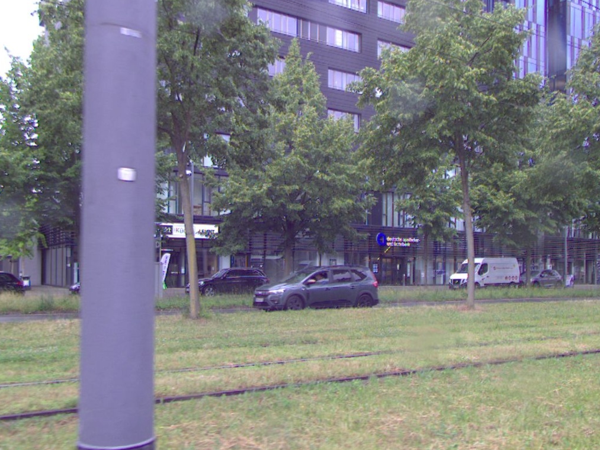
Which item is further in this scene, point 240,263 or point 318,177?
point 240,263

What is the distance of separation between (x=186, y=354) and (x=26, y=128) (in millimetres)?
19557

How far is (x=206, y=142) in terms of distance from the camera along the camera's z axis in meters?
14.1

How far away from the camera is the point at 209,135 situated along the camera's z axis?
1392 cm

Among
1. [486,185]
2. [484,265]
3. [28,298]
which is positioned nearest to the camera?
[28,298]

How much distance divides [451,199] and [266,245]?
52.5 ft

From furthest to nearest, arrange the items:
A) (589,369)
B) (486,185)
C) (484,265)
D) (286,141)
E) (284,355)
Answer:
(484,265) → (486,185) → (286,141) → (284,355) → (589,369)

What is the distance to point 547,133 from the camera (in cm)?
2538

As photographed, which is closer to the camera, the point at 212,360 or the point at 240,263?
the point at 212,360

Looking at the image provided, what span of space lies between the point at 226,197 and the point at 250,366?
2019 cm

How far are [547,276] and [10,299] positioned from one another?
127 ft

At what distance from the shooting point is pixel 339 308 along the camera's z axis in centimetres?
1782

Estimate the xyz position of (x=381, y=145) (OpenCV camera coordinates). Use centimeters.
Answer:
(271, -252, 1989)

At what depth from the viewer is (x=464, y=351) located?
30.7 feet

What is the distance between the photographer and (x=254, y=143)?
15.4 m

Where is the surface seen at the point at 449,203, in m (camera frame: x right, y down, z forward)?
(8.67, -1.19, 34.51)

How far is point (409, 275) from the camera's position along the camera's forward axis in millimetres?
53201

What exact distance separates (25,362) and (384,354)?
5.26m

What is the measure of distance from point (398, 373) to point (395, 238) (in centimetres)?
4442

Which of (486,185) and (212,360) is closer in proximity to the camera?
(212,360)

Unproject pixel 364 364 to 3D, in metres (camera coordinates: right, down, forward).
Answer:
(0.88, 1.85, 8.03)

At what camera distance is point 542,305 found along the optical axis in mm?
20367

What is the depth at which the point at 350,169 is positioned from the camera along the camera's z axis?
1058 inches
